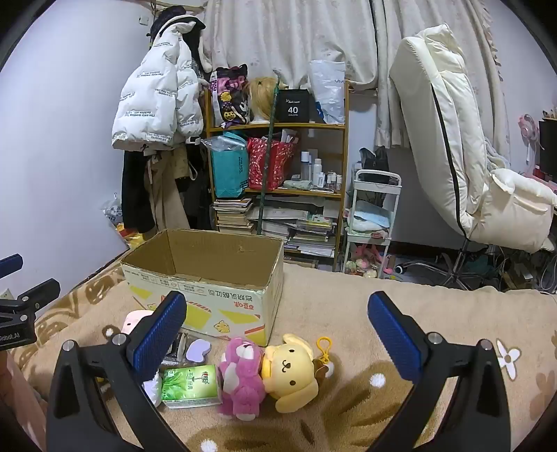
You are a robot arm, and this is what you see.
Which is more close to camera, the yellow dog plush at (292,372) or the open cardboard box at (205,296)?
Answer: The yellow dog plush.
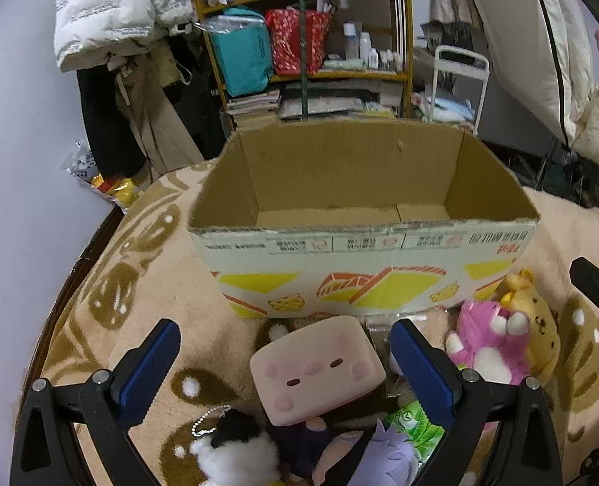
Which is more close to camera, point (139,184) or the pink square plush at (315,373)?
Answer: The pink square plush at (315,373).
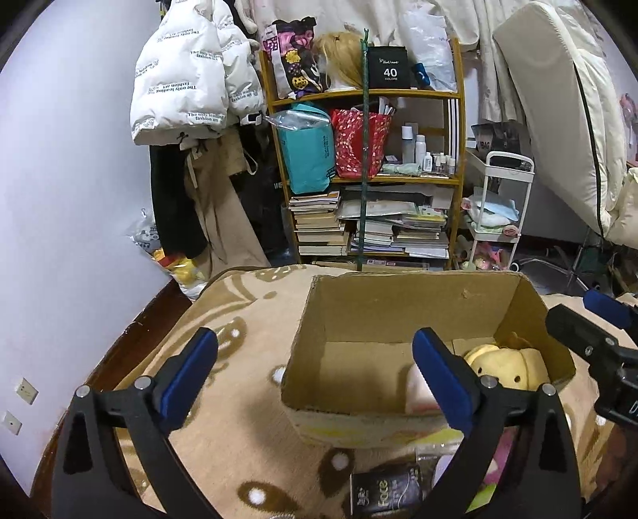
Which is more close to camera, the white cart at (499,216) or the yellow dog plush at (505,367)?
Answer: The yellow dog plush.
